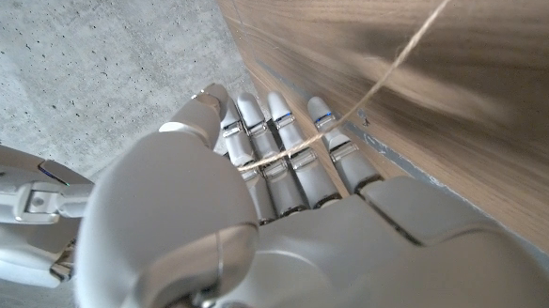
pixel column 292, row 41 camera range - 31 centimetres
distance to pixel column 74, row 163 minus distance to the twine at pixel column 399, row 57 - 57 centimetres
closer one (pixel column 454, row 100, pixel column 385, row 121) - Pixel column 454, row 100
